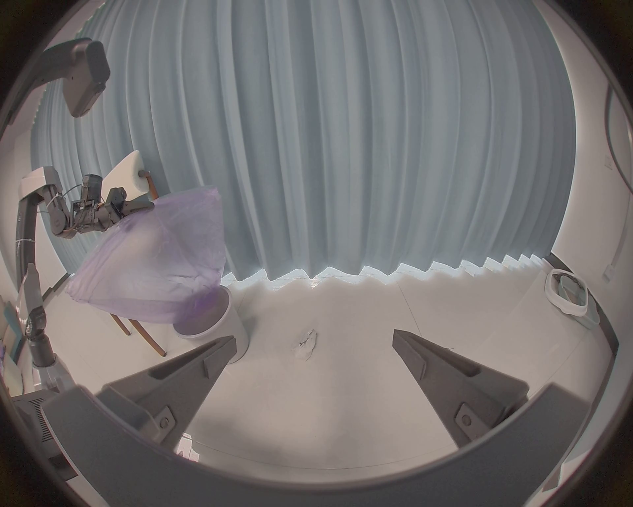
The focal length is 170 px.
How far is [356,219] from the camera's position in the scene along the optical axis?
724mm

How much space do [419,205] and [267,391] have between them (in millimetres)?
910

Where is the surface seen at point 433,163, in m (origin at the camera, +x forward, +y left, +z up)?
(0.552, -0.471, 0.367)

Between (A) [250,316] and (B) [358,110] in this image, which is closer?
(B) [358,110]

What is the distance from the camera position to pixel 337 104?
469mm

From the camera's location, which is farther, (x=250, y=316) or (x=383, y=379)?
(x=250, y=316)

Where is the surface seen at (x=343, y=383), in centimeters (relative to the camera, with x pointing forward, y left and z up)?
(44.6, -8.5, -39.7)

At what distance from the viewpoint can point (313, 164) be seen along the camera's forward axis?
611 millimetres

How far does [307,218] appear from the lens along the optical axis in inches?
28.43

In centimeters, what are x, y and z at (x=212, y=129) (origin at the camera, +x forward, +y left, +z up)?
(54.4, 43.5, 52.0)

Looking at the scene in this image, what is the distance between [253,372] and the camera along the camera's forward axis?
472mm

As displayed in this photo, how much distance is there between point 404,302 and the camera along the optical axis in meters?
0.687

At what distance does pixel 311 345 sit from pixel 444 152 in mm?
905

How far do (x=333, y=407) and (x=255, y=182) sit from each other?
2.759ft

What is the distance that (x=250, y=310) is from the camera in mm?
692

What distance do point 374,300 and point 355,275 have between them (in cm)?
17.8

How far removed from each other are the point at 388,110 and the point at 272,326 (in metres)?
0.904

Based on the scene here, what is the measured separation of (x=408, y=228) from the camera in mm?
739

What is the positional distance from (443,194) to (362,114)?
1.591 ft

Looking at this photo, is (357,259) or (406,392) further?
(357,259)

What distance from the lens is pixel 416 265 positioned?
0.853 meters
